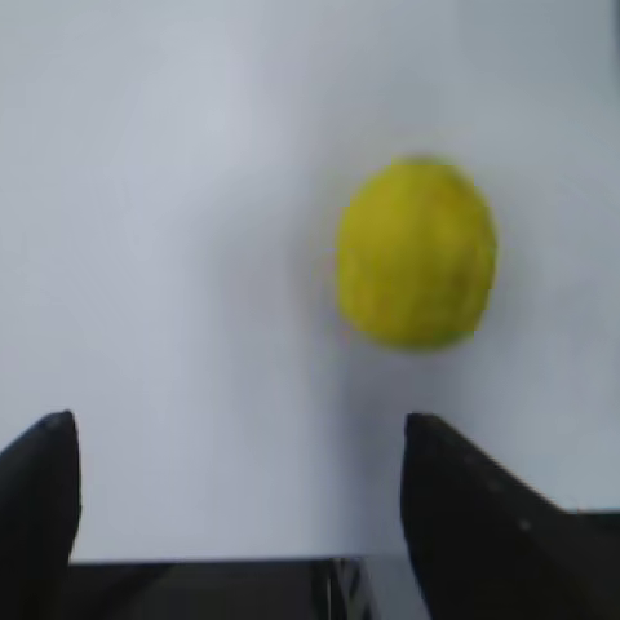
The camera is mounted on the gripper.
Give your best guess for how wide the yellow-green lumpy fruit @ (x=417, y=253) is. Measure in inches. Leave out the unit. 2.4
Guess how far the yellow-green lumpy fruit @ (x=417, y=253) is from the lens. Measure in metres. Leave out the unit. 0.223
